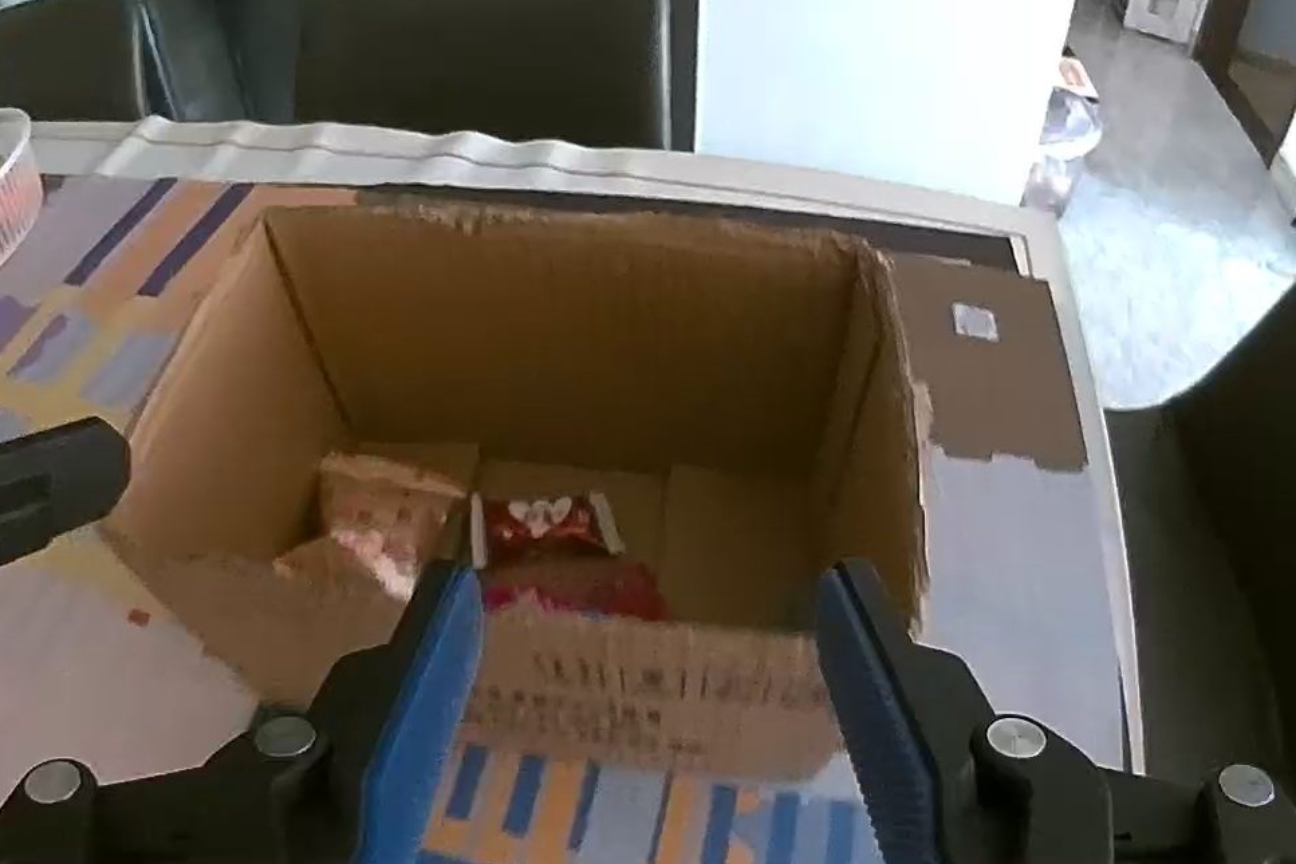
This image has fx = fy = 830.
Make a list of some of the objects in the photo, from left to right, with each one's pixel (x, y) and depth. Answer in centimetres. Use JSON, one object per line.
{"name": "red snack packet", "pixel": [504, 531], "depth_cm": 34.6}
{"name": "red snack packet", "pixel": [625, 587], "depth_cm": 33.9}
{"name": "brown cardboard box", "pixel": [756, 407], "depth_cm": 34.0}

